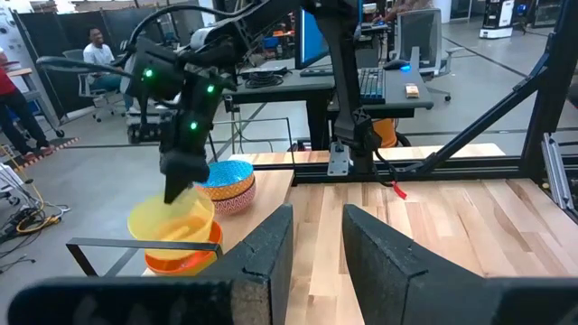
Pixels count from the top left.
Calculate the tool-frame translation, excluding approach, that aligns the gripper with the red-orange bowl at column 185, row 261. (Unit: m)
left by 0.161 and down by 0.214

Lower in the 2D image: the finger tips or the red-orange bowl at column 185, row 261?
the red-orange bowl at column 185, row 261

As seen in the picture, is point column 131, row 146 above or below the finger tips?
above

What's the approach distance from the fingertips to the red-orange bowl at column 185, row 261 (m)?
0.245

